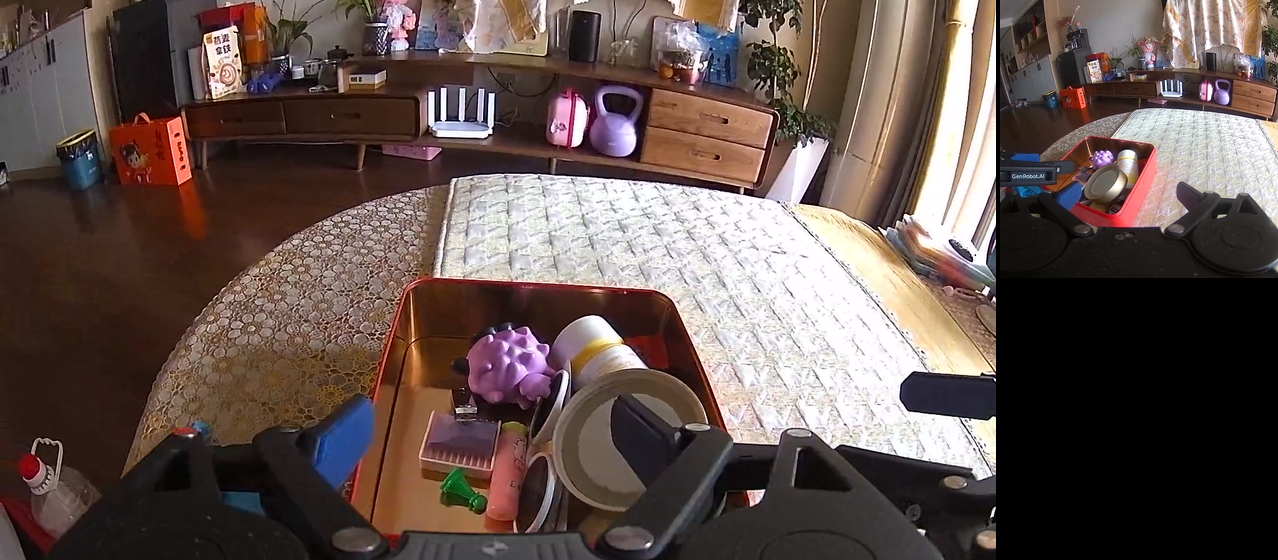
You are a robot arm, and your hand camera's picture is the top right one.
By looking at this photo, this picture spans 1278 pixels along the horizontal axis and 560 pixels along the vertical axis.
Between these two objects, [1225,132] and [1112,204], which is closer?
[1112,204]

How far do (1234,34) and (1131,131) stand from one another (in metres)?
1.578

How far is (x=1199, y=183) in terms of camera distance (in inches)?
12.02

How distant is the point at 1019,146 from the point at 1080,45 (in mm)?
1735

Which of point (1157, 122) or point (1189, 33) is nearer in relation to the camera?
point (1157, 122)

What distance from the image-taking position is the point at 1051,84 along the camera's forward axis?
99.31 inches

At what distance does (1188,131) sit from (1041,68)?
122.67 inches

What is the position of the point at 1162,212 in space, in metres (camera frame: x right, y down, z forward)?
(0.043, 0.129, 0.259)

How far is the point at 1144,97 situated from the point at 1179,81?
47.4 cm

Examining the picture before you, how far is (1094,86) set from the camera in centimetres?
212.0

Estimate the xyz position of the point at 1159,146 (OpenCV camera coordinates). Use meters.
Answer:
(0.055, 0.020, 0.432)

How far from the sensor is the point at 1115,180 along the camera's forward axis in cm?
23.4

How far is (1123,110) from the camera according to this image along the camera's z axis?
195.1cm

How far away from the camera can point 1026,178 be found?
126mm

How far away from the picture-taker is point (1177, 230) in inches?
2.12

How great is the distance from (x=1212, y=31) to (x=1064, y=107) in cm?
241.3

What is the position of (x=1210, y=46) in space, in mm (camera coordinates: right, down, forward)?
(784, -1003, 1382)

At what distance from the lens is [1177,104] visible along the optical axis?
1.927 m

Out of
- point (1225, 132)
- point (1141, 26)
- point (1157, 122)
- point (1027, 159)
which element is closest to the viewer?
point (1027, 159)

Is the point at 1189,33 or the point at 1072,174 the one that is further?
the point at 1189,33

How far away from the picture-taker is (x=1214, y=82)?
149.4 centimetres

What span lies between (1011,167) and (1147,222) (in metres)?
0.221

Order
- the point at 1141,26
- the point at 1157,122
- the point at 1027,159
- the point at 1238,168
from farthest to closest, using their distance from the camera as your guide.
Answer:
the point at 1141,26 → the point at 1157,122 → the point at 1238,168 → the point at 1027,159
